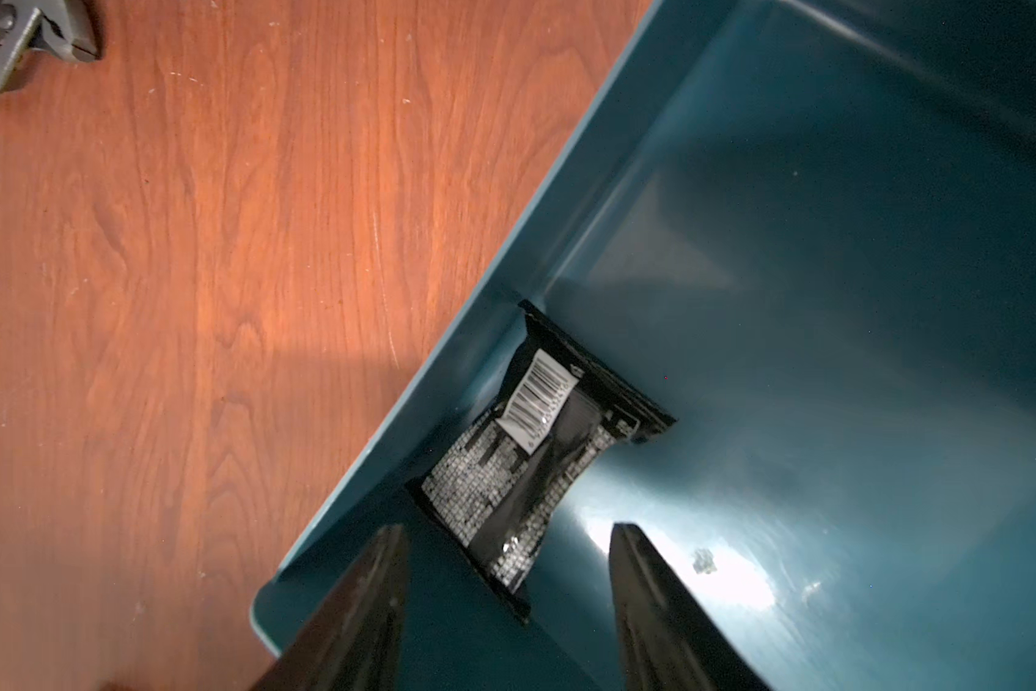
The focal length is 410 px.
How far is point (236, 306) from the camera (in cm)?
18.5
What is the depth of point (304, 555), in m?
0.115
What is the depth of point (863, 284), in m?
0.117
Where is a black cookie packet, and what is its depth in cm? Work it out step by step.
Pixel: (565, 406)
Endpoints: (460, 545), (598, 360)
Apparent size = sqrt((598 - 460)**2 + (545 - 360)**2) = 231 px
True size ~ 6.7 cm
Depth = focal length * true size / apparent size = 410 * 6.7 / 231 = 11.9 cm
